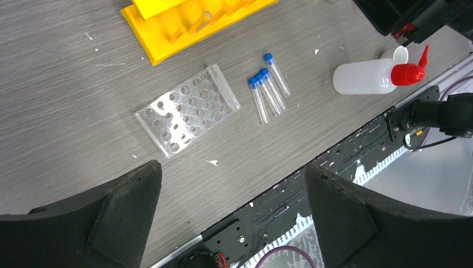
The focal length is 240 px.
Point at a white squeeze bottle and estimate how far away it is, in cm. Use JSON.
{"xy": [375, 76], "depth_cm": 39.5}
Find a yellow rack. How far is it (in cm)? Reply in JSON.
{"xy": [171, 23], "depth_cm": 32.7}
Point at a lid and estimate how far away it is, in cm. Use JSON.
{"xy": [408, 72], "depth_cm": 35.8}
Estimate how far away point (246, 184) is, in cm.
43.0
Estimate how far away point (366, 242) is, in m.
0.079
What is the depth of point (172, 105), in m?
0.332
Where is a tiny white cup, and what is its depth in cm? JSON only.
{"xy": [398, 53], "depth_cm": 49.5}
